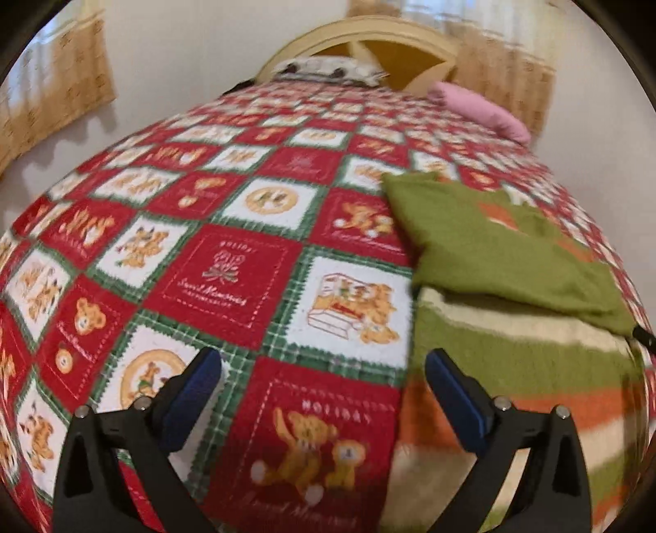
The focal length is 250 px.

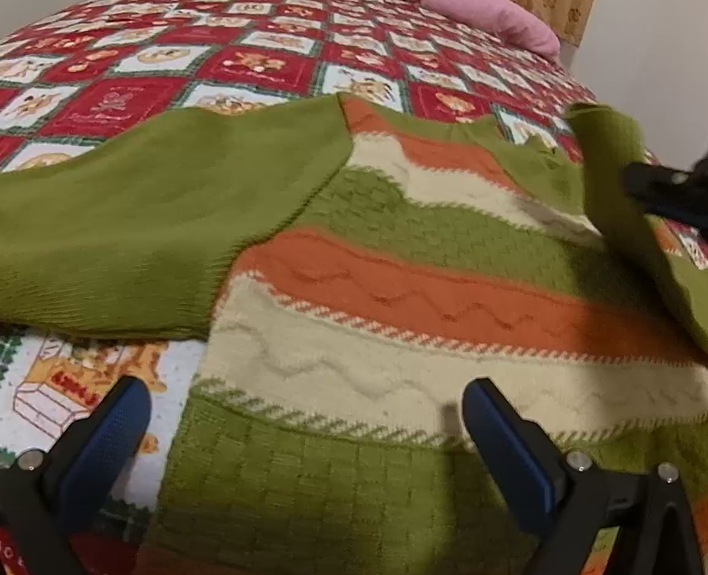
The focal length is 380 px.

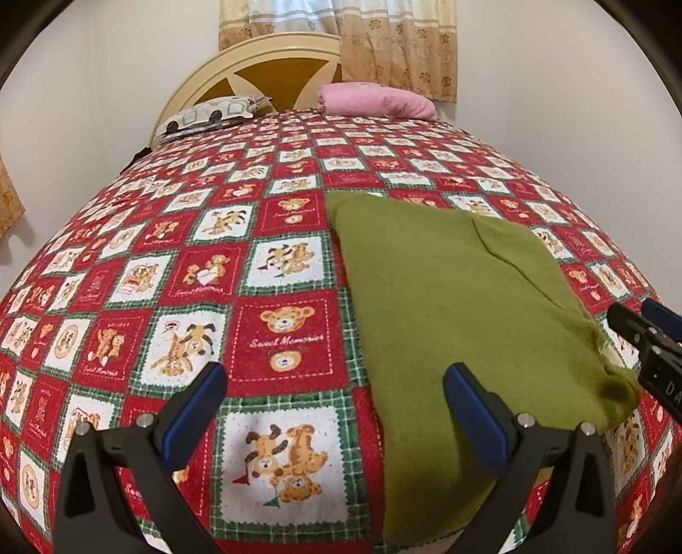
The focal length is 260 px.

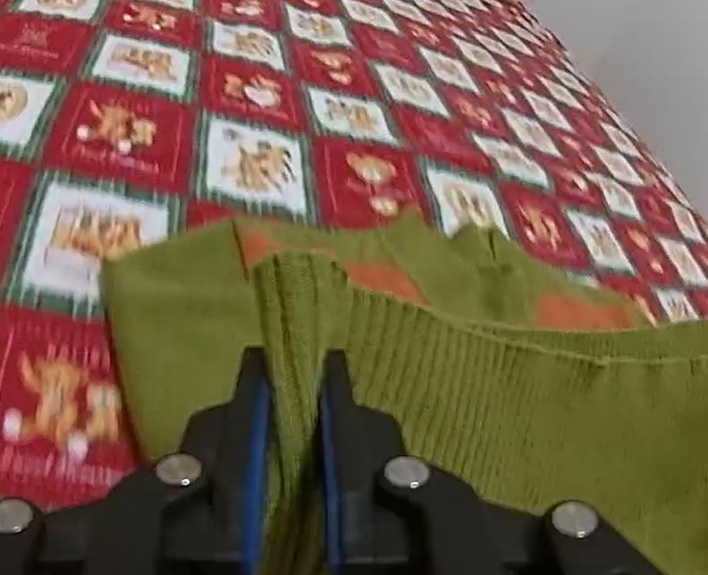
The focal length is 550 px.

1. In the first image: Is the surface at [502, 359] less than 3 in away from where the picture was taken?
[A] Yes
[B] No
B
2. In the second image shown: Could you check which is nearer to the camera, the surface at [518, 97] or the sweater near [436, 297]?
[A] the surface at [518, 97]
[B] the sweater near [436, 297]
B
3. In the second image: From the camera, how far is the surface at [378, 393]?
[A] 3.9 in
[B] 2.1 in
A
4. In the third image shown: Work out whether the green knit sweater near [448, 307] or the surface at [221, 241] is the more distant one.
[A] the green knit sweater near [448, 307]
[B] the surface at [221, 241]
B
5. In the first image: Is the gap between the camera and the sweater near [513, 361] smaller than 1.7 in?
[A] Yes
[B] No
B
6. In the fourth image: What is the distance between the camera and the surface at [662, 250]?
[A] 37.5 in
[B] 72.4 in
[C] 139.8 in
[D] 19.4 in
D
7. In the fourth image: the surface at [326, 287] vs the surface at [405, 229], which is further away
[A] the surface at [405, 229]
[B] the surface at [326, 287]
A
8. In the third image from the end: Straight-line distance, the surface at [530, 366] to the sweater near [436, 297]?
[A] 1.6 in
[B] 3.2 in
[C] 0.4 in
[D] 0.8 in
A
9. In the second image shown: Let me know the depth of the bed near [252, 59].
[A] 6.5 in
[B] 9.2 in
B
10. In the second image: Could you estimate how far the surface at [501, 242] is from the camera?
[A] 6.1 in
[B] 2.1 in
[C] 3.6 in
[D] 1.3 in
A
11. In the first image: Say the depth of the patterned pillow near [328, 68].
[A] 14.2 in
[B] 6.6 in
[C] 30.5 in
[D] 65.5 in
C
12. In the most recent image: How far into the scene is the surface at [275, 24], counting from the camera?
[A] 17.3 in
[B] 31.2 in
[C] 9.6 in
A
